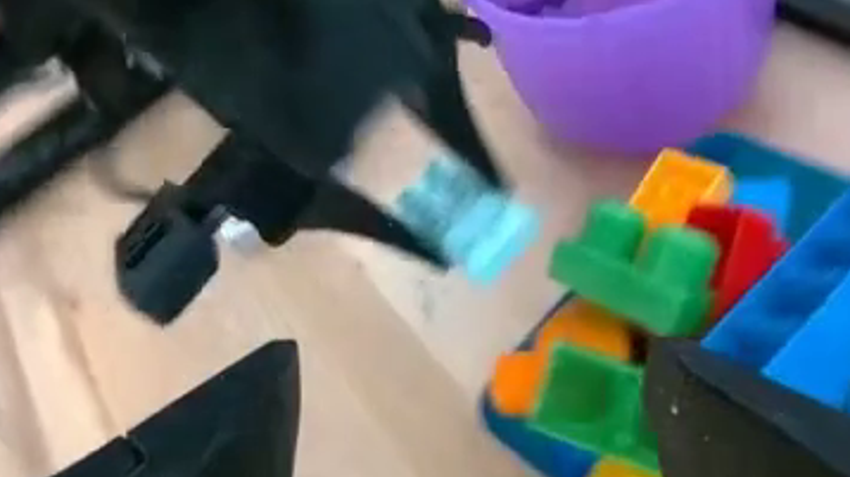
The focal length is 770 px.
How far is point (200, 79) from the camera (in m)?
0.213
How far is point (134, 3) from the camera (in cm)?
20.9
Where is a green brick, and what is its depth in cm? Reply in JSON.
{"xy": [590, 409], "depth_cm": 27.6}
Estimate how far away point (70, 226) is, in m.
0.635
